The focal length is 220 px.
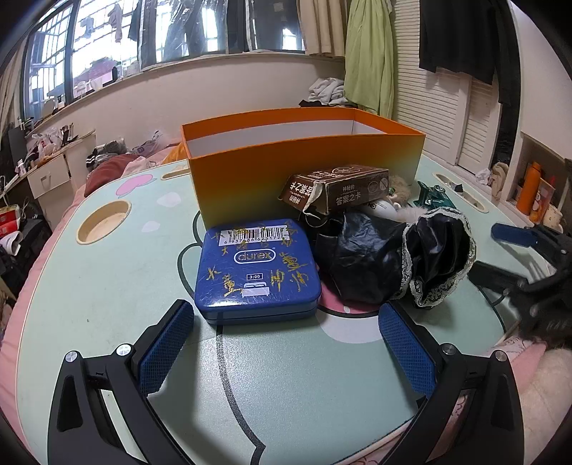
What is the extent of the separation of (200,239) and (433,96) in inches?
47.00

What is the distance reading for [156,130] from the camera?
1116mm

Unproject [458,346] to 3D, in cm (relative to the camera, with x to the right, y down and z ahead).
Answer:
(10.3, 6.3, 8.8)

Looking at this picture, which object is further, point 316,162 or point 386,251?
point 316,162

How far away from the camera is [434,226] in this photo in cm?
8.4

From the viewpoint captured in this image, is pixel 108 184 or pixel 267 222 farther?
pixel 108 184

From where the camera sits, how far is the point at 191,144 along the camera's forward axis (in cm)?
22.2

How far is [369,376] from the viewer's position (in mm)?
85

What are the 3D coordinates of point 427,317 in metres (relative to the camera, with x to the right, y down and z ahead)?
(0.087, 0.046, 0.107)

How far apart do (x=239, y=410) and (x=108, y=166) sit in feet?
3.384

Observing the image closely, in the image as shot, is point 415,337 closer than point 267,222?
Yes

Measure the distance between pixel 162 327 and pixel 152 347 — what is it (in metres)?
0.012

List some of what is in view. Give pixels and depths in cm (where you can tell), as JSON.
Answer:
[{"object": "brown card box", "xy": [336, 188], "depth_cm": 11.8}, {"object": "teal toy car", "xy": [434, 195]}, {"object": "open orange box", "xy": [304, 168], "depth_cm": 14.3}, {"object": "black lace cloth", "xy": [393, 258]}, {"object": "mint table", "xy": [107, 304], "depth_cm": 11.0}, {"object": "blue tin", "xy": [257, 268], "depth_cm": 11.1}]

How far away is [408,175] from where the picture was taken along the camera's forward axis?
0.693ft

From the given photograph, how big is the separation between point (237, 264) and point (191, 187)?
0.151m

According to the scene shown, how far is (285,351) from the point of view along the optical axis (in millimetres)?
98

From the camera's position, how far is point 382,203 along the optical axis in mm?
135

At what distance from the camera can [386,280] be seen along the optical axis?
0.098 metres
